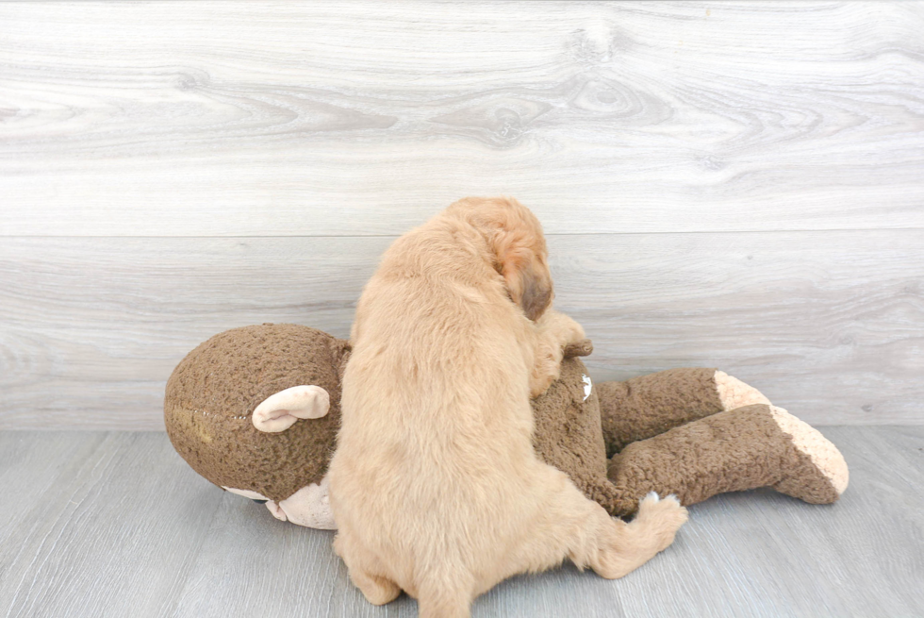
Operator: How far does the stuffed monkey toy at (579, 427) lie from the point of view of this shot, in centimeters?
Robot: 69.7 cm
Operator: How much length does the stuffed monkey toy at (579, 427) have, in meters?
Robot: 0.540 m
